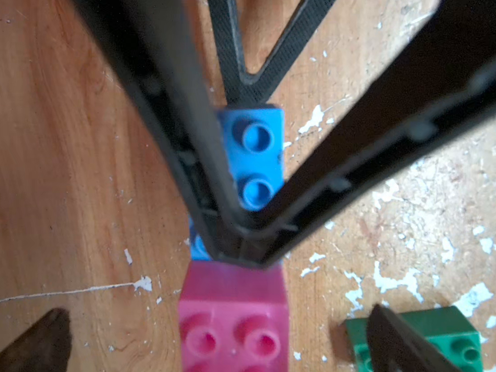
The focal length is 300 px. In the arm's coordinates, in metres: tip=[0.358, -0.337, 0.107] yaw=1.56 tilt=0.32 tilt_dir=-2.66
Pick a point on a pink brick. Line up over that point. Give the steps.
Pink brick: at (234, 314)
Where the gripper would land: (214, 322)
Error right in the picture ≈ 0.007 m
Error up in the picture ≈ 0.009 m
Picture right, in the arm's axes = (cos(yaw), sin(yaw)) = (cos(1.56), sin(1.56)) = (0.011, 1.000)
Picture up, in the arm's axes = (-sin(yaw), cos(yaw)) = (-1.000, 0.011)
Move = error right × picture right + error up × picture up = 0.007 × (0.011, 1.000) + 0.009 × (-1.000, 0.011) = (-0.009, 0.007) m
Goal = tip + move = (0.358, -0.337) + (-0.009, 0.007) = (0.349, -0.330) m
Distance to move = √((-0.009)² + 0.007²) = 0.011 m
Lined up before moving (within 0.02 m)? 0.011 < 0.02, so yes
